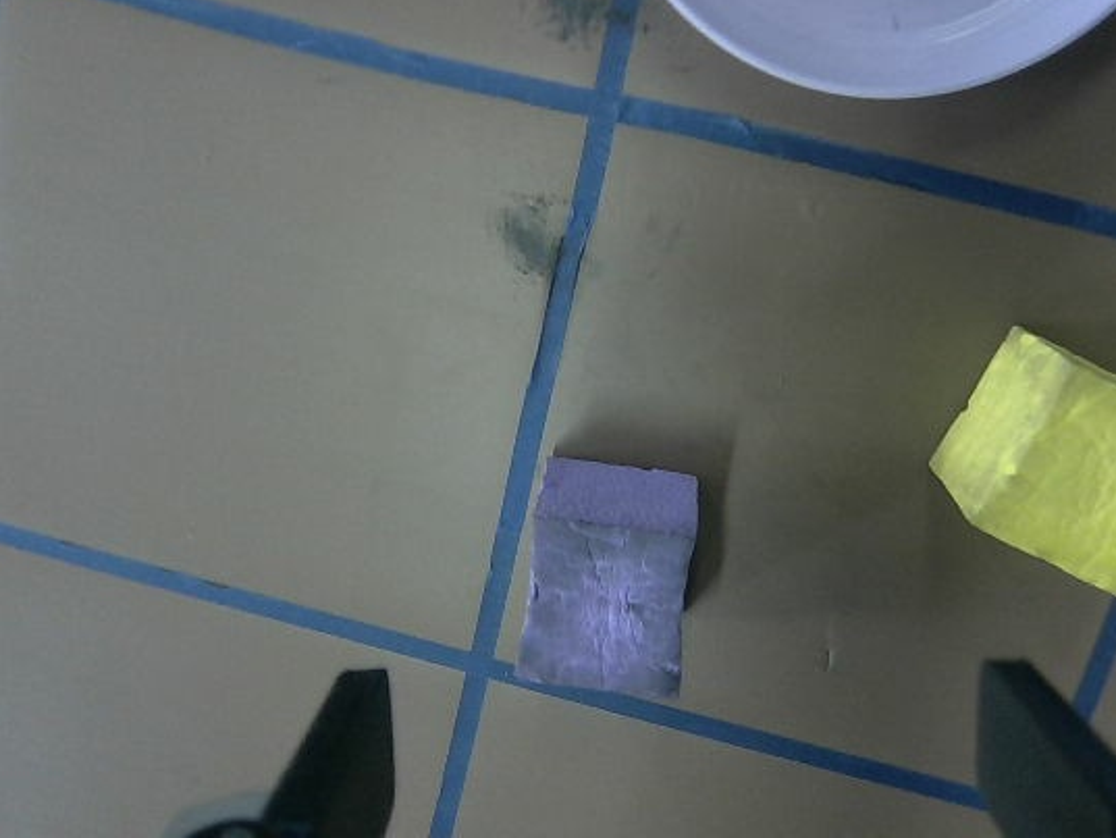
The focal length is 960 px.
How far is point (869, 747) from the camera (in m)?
0.397
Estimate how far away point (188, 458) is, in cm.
40.2
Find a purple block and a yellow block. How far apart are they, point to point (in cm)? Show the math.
Purple block: at (609, 577), depth ≈ 33.0 cm
Yellow block: at (1083, 460), depth ≈ 30.4 cm
Difference across the image ≈ 15.6 cm
Depth difference = 33.0 − 30.4 = 2.6 cm
Distance = √(difference across the image² + depth difference²) = √(15.6² + 2.6²) = 15.8 cm
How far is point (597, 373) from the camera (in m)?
0.375
